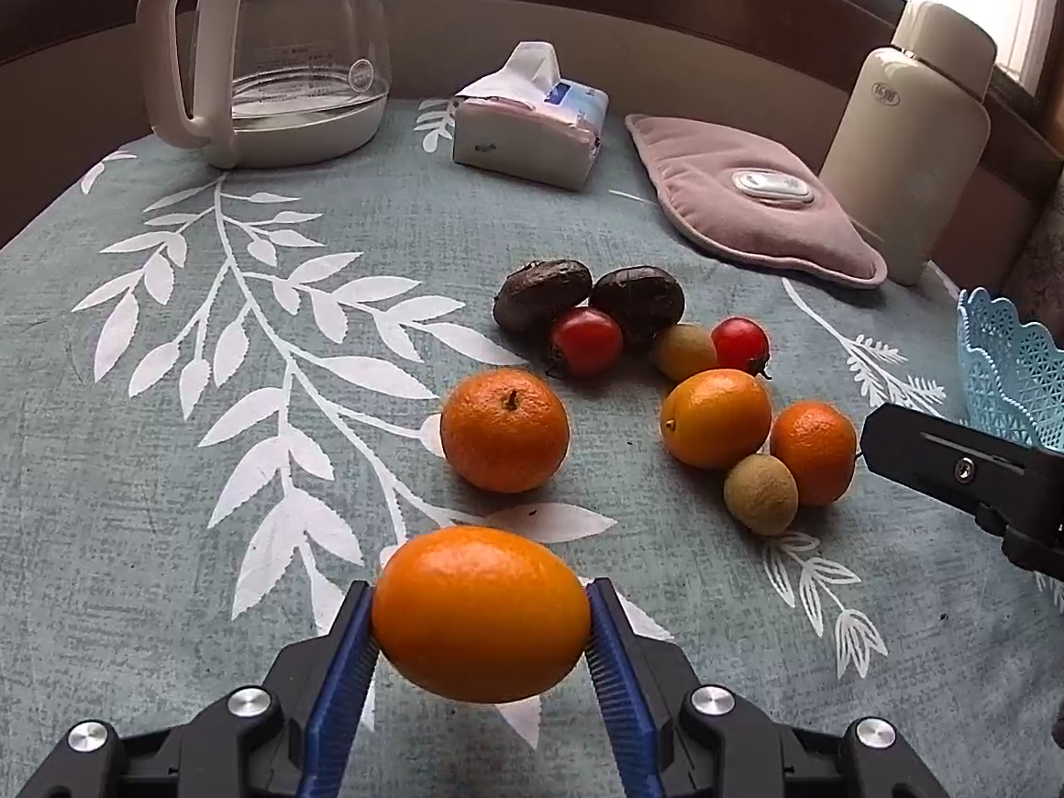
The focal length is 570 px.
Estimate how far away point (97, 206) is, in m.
0.265
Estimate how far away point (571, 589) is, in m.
0.107
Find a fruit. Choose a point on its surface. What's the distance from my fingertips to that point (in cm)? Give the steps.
Where the fingertips would meet: pixel (479, 597), depth ≈ 13.1 cm
Fruit: pixel (478, 612), depth ≈ 9.8 cm
Ahead = object depth - fingertip depth = 9.8 - 13.1 = -3.3 cm
Right of the fingertips ≈ 0.0 cm
Down from the fingertips ≈ -0.6 cm
Straight-line distance = √(ahead² + right² + down²) = √((-3.3)² + 0.0² + (-0.6)²) = 3.4 cm
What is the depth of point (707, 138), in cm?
36.8
